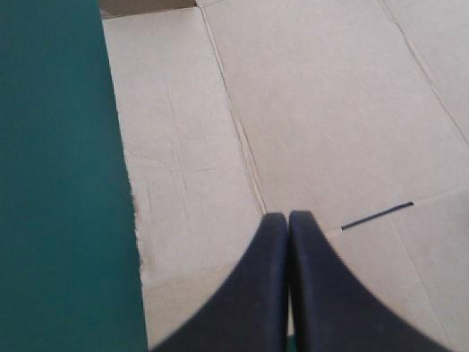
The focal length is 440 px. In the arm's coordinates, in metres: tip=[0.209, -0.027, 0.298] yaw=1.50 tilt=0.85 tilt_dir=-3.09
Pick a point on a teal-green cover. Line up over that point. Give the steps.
Teal-green cover: at (72, 304)
Going straight down, the gripper lands at: (335, 316)
Error right in the picture ≈ -0.210 m
Error up in the picture ≈ 0.017 m
Picture right, in the arm's axes = (cos(yaw), sin(yaw)) = (cos(1.50), sin(1.50)) = (0.071, 0.997)
Picture up, in the arm's axes = (-sin(yaw), cos(yaw)) = (-0.997, 0.071)
Move = error right · picture right + error up · picture up = -0.210 · (0.071, 0.997) + 0.017 · (-0.997, 0.071) = (-0.032, -0.208) m
Target = tip + move = (0.209, -0.027) + (-0.032, -0.208) = (0.177, -0.235) m
Length of the move = √((-0.032)² + (-0.208)²) = 0.210 m
Lined up before moving (within 0.02 m)? 0.210 ≥ 0.02, so no
